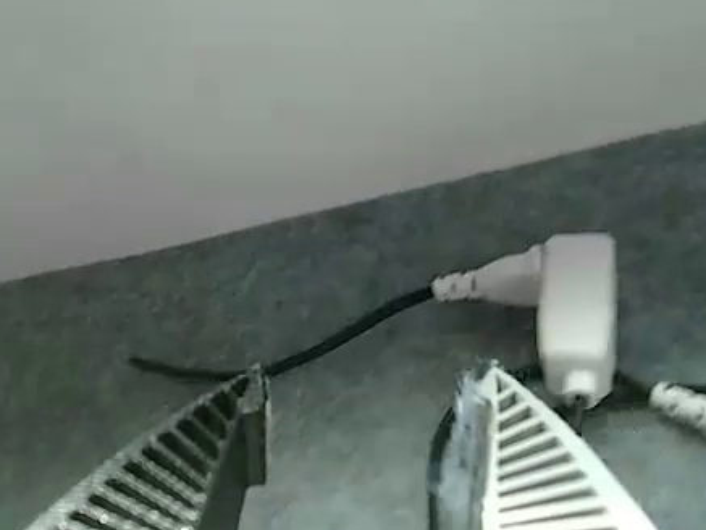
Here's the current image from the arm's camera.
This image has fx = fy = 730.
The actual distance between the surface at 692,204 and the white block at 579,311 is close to 8 cm.
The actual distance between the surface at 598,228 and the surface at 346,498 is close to 13 cm.
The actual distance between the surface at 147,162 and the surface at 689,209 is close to 21 cm.
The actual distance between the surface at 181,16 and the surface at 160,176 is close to 8 cm.
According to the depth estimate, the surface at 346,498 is 24 cm from the camera.
